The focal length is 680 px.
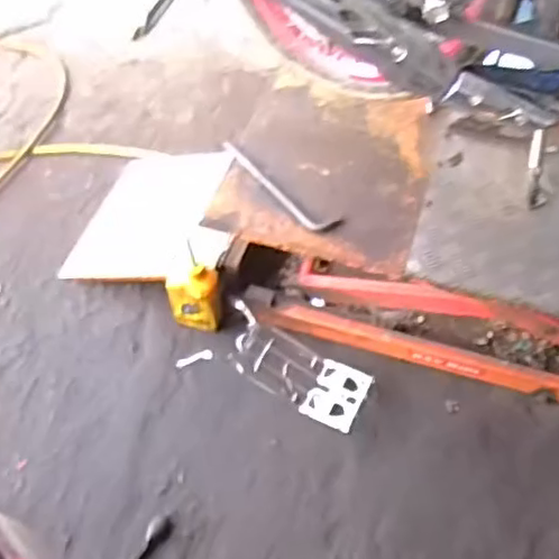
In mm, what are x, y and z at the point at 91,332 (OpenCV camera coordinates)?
(-433, 126, 1628)

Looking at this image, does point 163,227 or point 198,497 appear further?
point 163,227

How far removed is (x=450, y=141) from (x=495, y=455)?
67.6 centimetres

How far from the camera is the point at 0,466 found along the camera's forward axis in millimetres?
1438

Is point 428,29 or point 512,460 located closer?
point 428,29

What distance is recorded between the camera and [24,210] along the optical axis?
186.2cm

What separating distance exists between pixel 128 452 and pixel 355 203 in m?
0.70

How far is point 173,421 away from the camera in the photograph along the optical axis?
1.48 metres

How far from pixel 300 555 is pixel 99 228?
3.178ft

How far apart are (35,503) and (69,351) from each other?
1.140 ft

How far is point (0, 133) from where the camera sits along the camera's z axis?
204.1cm

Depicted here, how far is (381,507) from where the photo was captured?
1.37 meters

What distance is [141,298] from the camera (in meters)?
1.69

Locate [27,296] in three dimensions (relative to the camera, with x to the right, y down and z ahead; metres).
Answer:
(-0.600, 0.044, 1.697)

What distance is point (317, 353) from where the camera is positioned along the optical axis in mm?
1552

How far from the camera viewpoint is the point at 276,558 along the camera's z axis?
132.6 cm

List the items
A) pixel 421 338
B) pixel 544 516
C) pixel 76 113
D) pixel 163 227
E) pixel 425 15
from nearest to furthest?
pixel 425 15 → pixel 544 516 → pixel 421 338 → pixel 163 227 → pixel 76 113

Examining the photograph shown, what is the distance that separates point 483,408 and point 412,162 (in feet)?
1.87

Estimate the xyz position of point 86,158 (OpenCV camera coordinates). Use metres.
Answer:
(-0.527, -0.331, 1.952)

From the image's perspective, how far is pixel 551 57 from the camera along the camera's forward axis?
106.8 cm

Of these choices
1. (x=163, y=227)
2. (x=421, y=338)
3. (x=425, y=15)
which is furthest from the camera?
(x=163, y=227)

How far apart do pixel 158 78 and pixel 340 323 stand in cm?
108.2

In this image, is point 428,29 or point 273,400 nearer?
point 428,29
